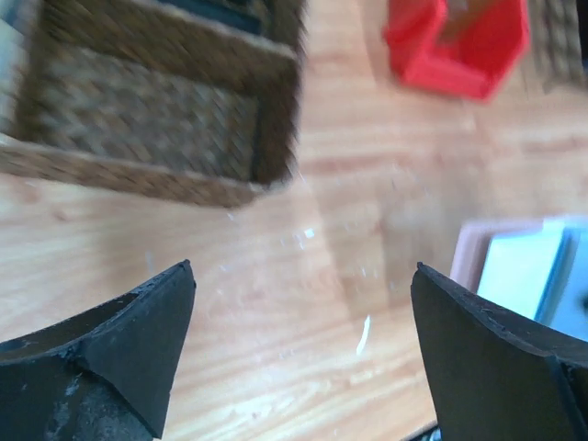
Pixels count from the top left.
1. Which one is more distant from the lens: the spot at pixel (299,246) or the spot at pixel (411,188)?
the spot at pixel (411,188)
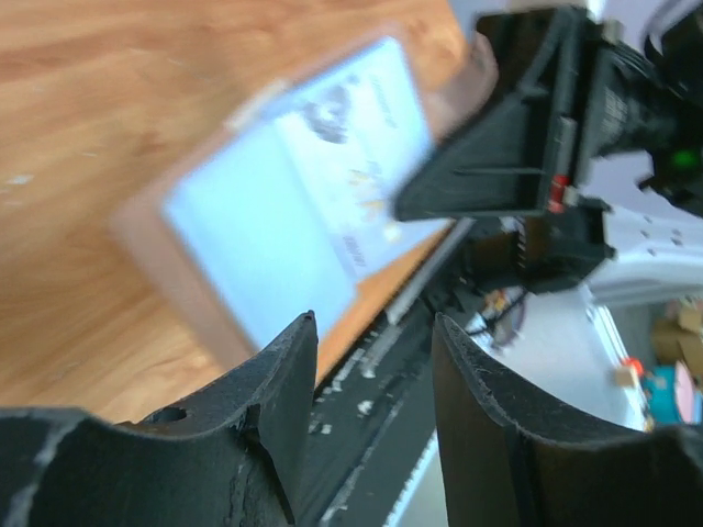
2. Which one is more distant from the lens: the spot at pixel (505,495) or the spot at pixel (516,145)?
the spot at pixel (516,145)
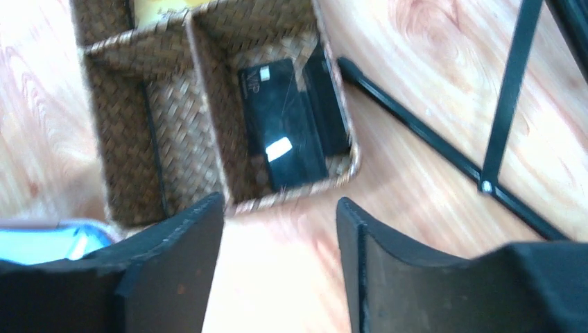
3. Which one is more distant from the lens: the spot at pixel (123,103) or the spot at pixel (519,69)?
the spot at pixel (123,103)
